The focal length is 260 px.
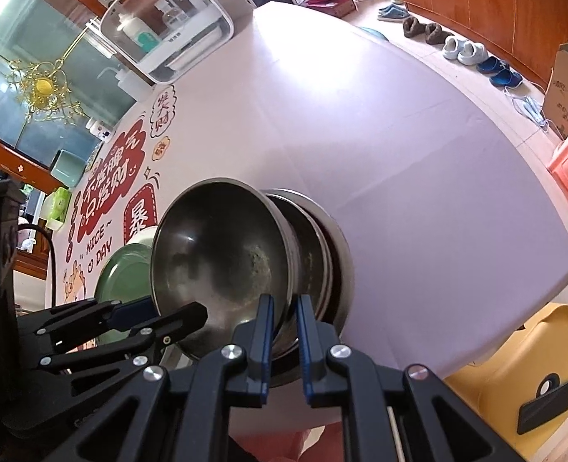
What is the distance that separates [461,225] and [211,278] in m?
0.20

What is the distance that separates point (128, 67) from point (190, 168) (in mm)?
546

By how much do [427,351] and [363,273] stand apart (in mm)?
82

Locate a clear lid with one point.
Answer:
[166, 32]

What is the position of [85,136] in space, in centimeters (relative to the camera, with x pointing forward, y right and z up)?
(67.4, -72.4, 35.1)

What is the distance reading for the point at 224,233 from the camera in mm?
171

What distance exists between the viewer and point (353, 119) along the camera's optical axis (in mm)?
249

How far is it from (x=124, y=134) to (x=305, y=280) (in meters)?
0.70

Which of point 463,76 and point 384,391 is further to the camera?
point 463,76

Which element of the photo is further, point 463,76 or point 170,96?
point 463,76

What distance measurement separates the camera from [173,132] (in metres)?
0.42

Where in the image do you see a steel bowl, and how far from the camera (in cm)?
(216, 257), 17.5 cm

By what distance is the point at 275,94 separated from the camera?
322mm

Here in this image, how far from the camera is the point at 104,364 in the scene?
0.280ft

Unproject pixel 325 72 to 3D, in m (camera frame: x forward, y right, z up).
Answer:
(0.295, 0.057, 0.216)

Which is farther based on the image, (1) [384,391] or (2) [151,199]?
(2) [151,199]

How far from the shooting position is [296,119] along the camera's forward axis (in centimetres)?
28.5

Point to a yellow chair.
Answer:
(524, 365)

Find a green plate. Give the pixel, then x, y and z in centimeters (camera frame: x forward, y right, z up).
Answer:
(124,274), at (29.6, -21.9, -5.8)

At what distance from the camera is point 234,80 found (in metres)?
0.39

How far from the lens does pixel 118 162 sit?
20.12 inches
